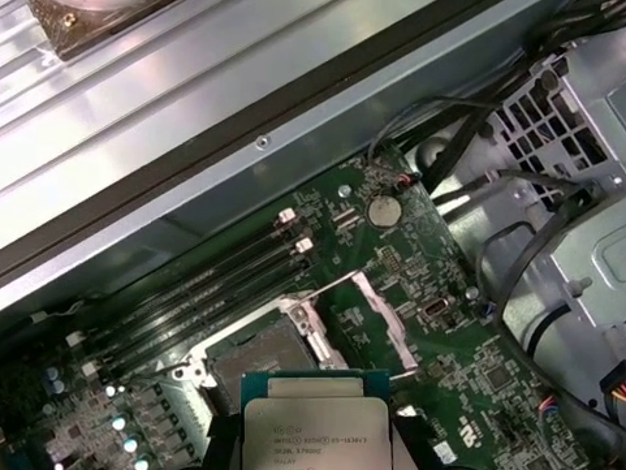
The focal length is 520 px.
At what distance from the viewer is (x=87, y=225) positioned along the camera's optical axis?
0.172 m

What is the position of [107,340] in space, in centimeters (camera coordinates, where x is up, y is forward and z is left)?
(-6.5, 31.1, 12.7)

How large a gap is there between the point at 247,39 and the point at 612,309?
27.7cm

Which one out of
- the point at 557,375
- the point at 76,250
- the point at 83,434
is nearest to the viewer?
the point at 76,250

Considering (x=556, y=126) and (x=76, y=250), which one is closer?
(x=76, y=250)

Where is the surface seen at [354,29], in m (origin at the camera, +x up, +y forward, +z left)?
(0.144, 0.362, -0.029)

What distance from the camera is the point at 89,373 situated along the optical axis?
11.61 inches

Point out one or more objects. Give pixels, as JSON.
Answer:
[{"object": "cpu cover", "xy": [380, 315]}]

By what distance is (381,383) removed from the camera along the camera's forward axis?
0.505 ft

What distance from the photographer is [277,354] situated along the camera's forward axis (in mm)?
314

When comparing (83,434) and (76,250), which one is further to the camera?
(83,434)

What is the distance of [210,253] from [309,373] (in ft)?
0.587

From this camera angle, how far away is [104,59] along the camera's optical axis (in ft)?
1.167

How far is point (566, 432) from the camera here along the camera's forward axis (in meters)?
0.318

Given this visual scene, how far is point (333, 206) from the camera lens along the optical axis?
1.071ft

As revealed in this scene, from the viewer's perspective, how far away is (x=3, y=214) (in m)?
0.346

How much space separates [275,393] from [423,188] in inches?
8.36

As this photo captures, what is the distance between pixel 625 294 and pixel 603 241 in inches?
1.04
